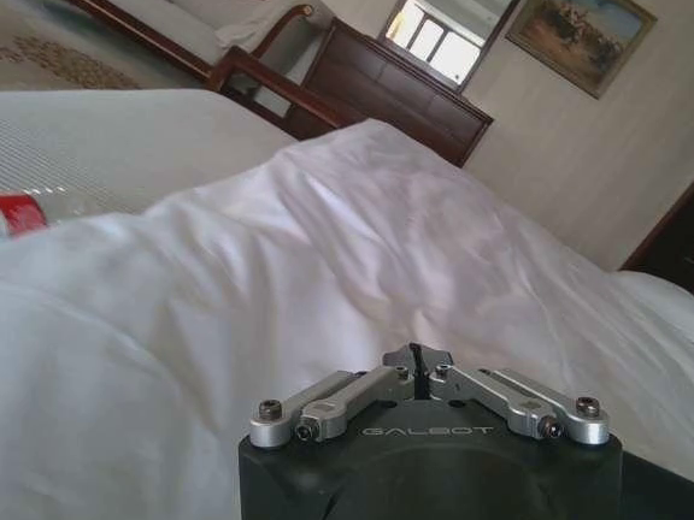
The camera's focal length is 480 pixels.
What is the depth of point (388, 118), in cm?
302.4
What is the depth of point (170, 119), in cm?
102.9
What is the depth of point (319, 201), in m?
0.531
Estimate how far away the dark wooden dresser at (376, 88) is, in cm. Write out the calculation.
Physical span ≈ 112.3 cm
Opposite edges: (320, 51), (471, 150)
Span in the image = √((471 - 320)² + (150 - 51)²) = 181 px
Distance = focal length · physical span / span in the image = 480 · 112.3 / 181 = 297.8 cm
